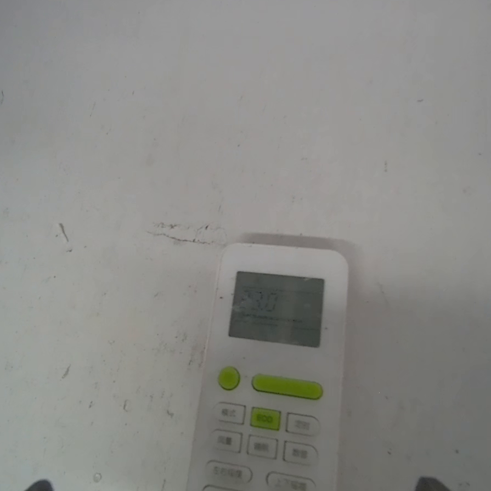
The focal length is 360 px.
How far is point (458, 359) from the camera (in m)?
0.144
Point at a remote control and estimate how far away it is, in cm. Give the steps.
Pixel: (274, 364)
Endpoints: (195, 424), (338, 432)
Span in the image = sqrt((338 - 195)^2 + (432 - 424)^2) = 143 px
True span: about 5.5 cm
Depth = focal length * true span / span in the image = 360 * 5.5 / 143 = 13.8 cm
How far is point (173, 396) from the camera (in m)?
0.160
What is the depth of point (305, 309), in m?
0.153
